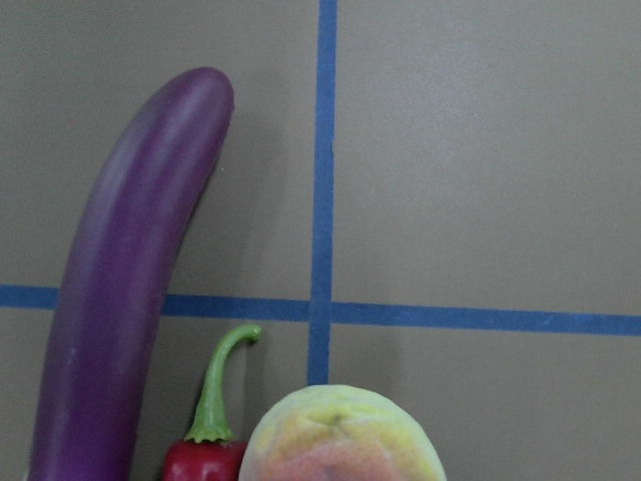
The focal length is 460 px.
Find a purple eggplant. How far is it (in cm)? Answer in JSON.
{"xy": [154, 174], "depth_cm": 19.0}
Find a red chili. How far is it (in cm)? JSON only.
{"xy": [205, 456], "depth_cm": 16.7}
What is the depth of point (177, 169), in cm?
19.5
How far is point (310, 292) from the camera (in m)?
0.22
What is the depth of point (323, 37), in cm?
25.1
